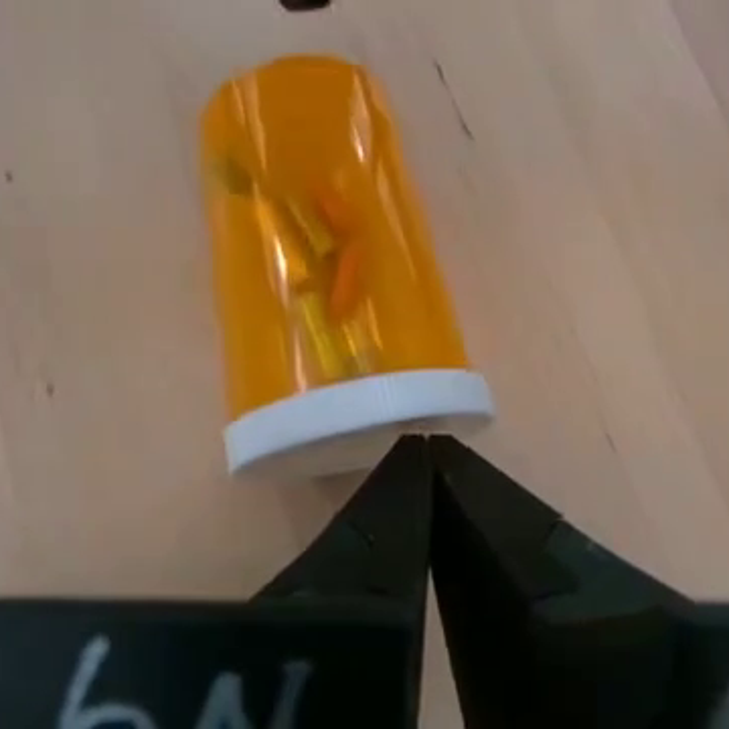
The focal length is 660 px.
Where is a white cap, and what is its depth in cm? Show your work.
Position in the image: (322, 434)
Edges: (226, 457), (488, 391)
Size in pixels = sqrt((488 - 226)^2 + (457 - 391)^2) = 270 px
Physical size ≈ 4.3 cm
Depth = focal length * physical size / size in pixels = 660 * 4.3 / 270 = 10.5 cm
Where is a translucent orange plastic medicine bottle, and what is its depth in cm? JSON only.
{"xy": [351, 373], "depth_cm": 10.3}
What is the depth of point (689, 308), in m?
0.158
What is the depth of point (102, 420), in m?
0.126
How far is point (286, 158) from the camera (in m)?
0.118
